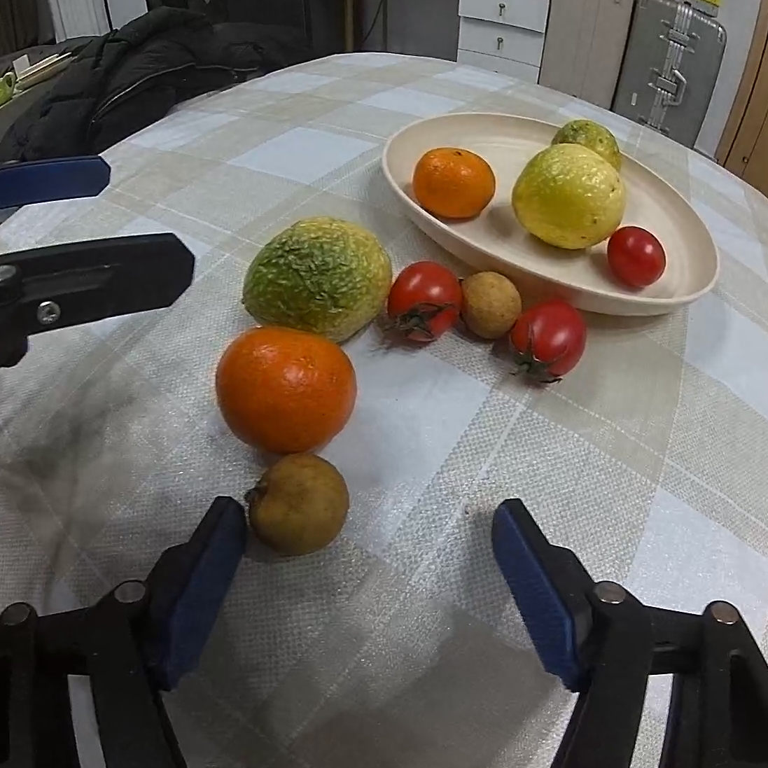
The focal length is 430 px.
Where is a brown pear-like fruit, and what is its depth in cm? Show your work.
Pixel: (297, 503)
Endpoints: (261, 476), (337, 535)
Apparent size = √((337 - 261)² + (535 - 476)²) = 96 px
True size ≈ 2.6 cm
Distance from the camera = focal length · true size / apparent size = 430 · 2.6 / 96 = 11.6 cm
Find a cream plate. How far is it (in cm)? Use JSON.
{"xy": [690, 264], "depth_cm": 18.6}
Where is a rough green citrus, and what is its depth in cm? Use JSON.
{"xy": [316, 280], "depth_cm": 13.3}
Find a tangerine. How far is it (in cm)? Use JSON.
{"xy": [453, 181], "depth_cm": 18.4}
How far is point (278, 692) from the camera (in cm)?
9.9
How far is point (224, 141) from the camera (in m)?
0.284
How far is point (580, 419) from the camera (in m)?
0.147
